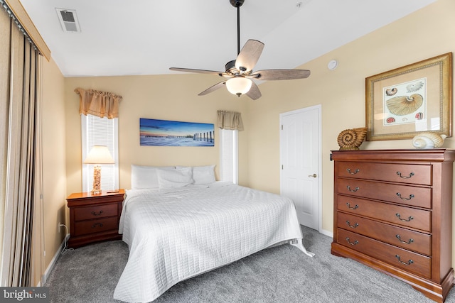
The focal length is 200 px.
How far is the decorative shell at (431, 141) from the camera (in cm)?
179.8
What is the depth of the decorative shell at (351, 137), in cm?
243.6
